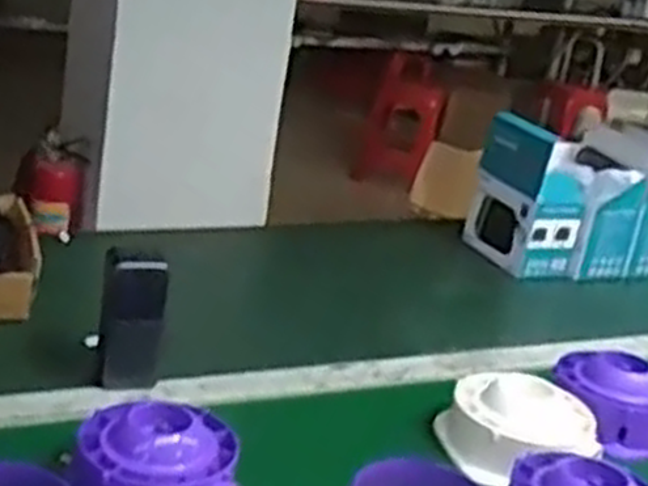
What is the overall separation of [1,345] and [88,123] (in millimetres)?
1389

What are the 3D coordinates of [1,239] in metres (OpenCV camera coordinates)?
(-0.348, -0.004, 1.072)

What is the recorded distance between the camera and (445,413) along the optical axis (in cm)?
99.1

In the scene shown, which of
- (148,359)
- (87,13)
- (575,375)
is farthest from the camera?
(87,13)

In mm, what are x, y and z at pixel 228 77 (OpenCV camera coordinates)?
(-230, -393, 2400)

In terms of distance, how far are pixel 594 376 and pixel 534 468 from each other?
20.4cm

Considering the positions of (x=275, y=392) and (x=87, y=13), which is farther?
(x=87, y=13)

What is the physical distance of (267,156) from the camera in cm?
254.9

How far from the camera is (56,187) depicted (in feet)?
7.670

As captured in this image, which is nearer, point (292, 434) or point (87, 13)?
point (292, 434)

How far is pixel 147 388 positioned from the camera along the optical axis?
3.085 feet

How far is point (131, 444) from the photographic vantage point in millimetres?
786

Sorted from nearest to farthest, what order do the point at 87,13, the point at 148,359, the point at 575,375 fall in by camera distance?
the point at 148,359 < the point at 575,375 < the point at 87,13

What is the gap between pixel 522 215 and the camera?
1.334m

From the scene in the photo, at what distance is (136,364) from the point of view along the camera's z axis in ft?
3.068

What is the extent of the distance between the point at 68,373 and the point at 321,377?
248mm

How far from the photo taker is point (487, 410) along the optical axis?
36.52 inches

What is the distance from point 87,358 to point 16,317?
0.336ft

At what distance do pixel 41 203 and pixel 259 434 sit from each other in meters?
1.491

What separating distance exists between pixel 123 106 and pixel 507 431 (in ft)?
5.265

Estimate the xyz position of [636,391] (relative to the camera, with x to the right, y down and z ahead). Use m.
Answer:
(0.302, 0.144, 1.015)

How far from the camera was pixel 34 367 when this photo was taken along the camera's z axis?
0.992 m
